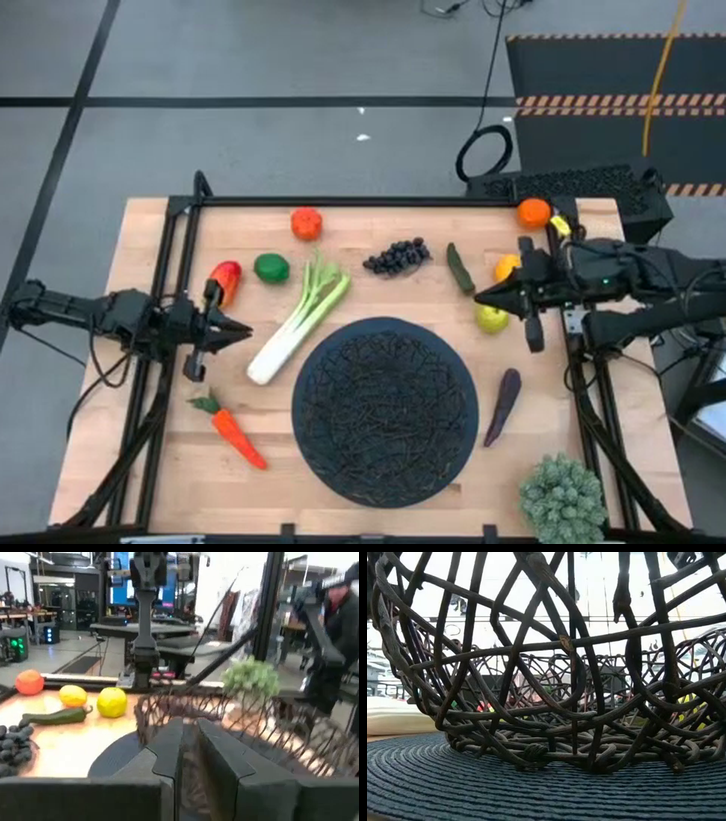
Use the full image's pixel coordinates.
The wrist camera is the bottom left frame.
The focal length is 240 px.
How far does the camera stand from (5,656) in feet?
13.39

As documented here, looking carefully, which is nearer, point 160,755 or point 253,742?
point 160,755

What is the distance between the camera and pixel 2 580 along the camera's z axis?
4513mm

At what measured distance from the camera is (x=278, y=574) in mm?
691

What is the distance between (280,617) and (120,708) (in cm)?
568.0

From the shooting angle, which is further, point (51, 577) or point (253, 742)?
point (51, 577)

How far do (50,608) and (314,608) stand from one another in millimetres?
5638

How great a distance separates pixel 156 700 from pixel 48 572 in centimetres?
583.5

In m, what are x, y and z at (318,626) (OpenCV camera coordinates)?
(0.482, -0.207, 0.873)

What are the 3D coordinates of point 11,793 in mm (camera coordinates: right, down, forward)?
(-25, 16, 34)

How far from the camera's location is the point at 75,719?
1.732 ft

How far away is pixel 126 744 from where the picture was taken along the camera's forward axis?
461 mm

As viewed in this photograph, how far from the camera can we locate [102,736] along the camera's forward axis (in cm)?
48.8

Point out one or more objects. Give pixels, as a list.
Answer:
- person [342,619]

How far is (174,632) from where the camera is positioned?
4.502ft

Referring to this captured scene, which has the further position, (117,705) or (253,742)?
(117,705)

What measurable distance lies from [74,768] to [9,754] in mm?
98

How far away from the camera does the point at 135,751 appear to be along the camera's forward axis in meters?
0.44
